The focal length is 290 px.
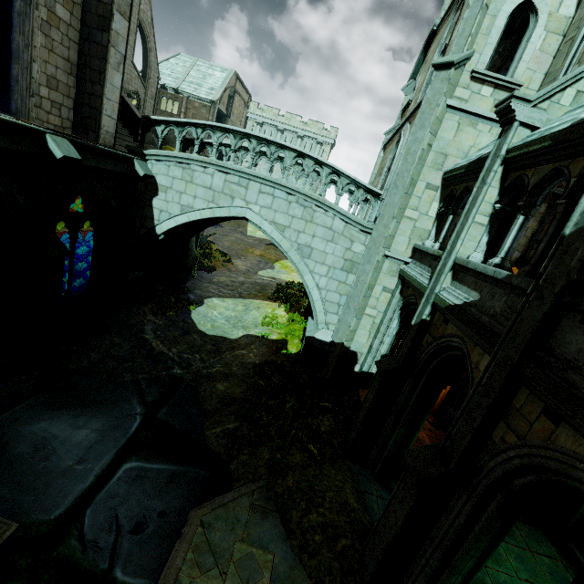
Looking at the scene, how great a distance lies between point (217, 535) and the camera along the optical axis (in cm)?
569

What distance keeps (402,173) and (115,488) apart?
11173 millimetres

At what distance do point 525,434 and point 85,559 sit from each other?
7.21 meters

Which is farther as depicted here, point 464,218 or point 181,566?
point 464,218

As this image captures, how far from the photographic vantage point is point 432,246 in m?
8.90

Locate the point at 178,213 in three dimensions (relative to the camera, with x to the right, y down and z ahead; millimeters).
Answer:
(-4219, -2897, 10844)

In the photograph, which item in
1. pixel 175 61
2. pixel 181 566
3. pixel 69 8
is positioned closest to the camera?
pixel 181 566

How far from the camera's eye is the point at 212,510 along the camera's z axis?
6.07m

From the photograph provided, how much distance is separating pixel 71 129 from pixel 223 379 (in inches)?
412

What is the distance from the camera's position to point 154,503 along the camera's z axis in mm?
6176

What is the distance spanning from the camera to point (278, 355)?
12.3 metres

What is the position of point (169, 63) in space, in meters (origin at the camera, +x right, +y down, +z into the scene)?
(-18.51, -34.47, 44.03)

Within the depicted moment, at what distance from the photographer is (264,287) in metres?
20.3

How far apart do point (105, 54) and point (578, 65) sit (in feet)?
44.7

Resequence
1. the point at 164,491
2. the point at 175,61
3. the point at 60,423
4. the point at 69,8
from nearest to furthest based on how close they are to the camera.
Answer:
the point at 164,491, the point at 60,423, the point at 69,8, the point at 175,61

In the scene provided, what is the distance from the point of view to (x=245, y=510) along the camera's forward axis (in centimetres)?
629

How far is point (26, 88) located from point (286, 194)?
833 cm

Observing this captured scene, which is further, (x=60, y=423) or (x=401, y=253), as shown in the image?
(x=401, y=253)

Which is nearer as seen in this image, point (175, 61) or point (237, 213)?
point (237, 213)

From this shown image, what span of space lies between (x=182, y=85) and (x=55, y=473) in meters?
51.0

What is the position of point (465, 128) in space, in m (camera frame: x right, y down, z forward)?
(5.33, -5.03, 8.96)

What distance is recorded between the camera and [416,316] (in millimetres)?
7516

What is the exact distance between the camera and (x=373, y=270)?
10062mm
